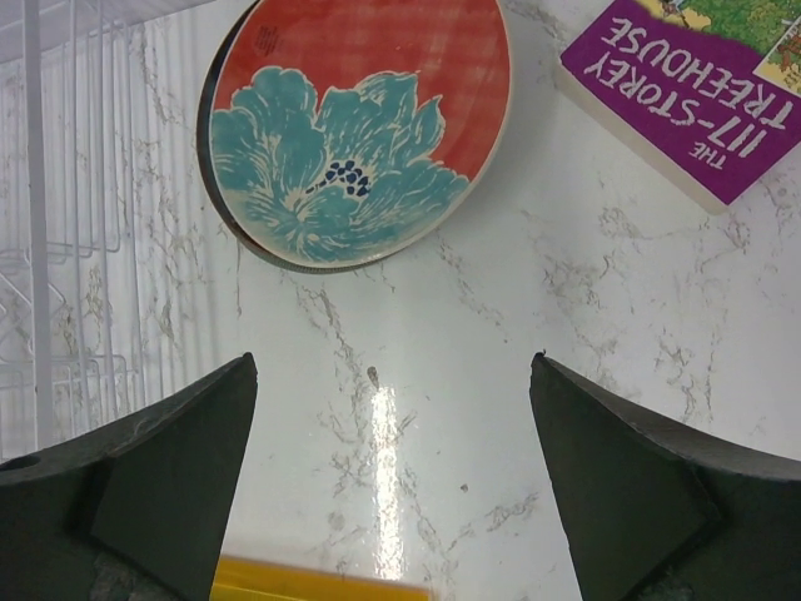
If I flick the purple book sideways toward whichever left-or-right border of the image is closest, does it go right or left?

right

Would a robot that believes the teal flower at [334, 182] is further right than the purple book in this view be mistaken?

yes

